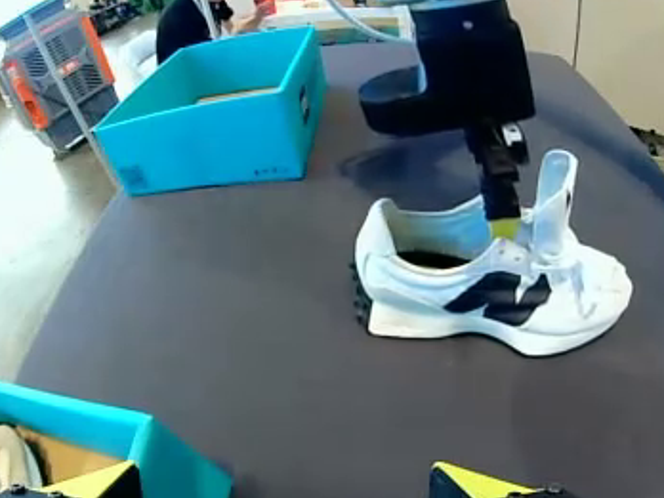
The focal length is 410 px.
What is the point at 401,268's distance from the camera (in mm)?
325

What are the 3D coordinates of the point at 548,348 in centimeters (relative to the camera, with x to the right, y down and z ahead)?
(20.5, 8.3, 33.1)

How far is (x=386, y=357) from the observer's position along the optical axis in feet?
1.190

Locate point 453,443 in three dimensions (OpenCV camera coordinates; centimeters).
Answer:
(10.5, 15.7, 29.7)

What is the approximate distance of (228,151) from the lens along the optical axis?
54.7 cm

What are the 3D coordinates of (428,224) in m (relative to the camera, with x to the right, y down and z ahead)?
(0.089, -0.024, 0.366)

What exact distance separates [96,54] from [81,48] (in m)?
0.151

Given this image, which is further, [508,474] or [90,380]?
[90,380]

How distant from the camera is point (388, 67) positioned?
2.841ft

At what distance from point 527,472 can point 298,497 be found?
19.4 centimetres

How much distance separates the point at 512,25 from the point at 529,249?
0.582 feet

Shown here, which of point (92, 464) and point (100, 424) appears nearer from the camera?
point (100, 424)

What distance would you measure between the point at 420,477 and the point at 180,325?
294mm

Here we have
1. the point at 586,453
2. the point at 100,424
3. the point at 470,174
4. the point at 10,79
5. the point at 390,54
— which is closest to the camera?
the point at 100,424

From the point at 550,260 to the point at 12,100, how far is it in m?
3.518

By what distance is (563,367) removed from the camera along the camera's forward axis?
0.332m

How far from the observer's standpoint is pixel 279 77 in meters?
0.820

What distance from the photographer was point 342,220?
503 millimetres

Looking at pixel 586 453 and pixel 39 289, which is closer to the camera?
pixel 586 453

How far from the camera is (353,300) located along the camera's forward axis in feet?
1.357

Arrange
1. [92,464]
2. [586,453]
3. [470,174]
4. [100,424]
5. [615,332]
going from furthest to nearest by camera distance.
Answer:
[470,174] → [615,332] → [92,464] → [586,453] → [100,424]

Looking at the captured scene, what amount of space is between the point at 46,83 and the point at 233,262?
3026 millimetres

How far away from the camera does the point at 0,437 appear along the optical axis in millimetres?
256
